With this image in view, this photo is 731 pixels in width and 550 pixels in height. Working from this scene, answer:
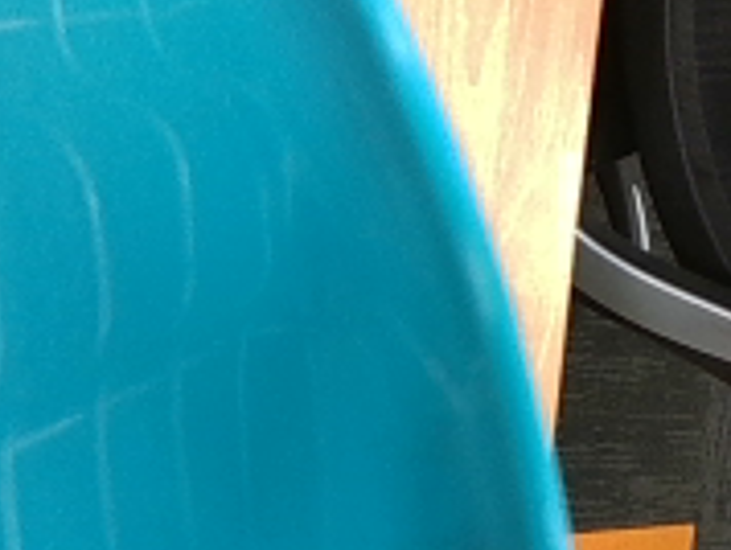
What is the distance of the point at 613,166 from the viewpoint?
1.268 metres

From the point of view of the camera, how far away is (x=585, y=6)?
382mm

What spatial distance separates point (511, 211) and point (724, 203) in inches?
21.54

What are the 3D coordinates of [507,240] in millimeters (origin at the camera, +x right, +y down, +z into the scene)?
(42, -11, 372)

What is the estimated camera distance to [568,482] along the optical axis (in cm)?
147.6

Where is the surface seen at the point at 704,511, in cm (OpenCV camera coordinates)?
(45.2, 31.5, 163.6)

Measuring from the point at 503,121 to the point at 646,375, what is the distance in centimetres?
123.1

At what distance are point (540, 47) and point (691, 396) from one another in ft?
4.284

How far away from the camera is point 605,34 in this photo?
0.876 metres

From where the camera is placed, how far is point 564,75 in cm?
38.0

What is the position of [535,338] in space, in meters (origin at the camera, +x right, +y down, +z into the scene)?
(0.052, 0.020, 0.384)

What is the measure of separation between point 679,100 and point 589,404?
704mm

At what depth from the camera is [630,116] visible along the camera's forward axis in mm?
875

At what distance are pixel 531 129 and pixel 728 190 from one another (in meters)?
0.543

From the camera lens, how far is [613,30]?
2.854ft

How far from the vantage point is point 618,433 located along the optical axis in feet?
4.988

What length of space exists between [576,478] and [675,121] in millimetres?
733

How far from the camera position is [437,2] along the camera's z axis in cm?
34.9
